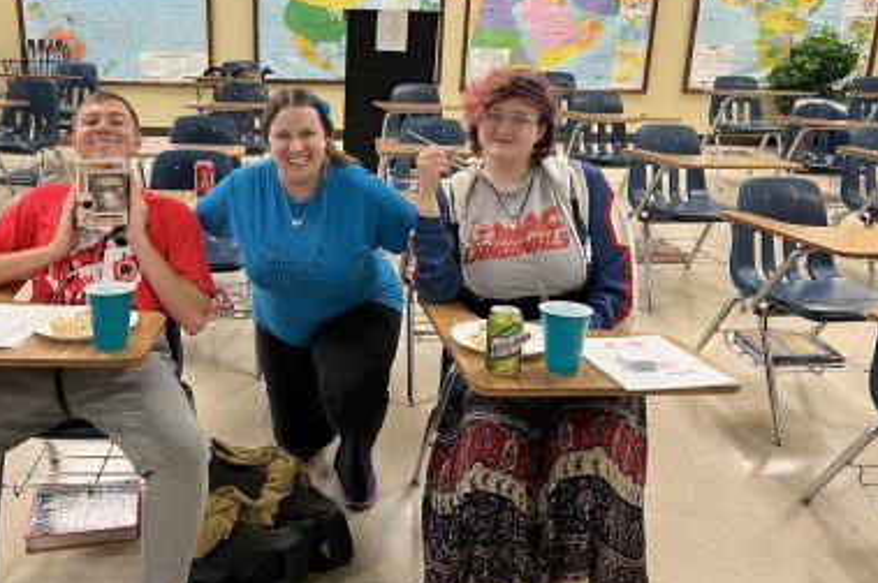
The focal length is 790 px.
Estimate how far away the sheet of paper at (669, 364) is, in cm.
149.8
